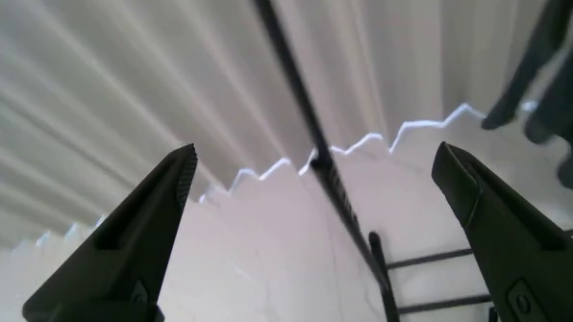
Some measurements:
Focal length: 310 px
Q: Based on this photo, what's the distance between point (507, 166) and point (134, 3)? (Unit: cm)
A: The distance is about 134.0 cm.
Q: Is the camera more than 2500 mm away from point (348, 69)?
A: no
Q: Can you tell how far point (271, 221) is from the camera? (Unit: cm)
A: I'd estimate 135.2 cm.
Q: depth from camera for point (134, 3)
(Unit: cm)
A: Estimated at 89.4 cm.
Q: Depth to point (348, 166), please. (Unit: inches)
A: Approximately 54.1 in.
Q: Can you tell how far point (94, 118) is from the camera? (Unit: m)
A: Point (94, 118) sits about 1.191 m away.
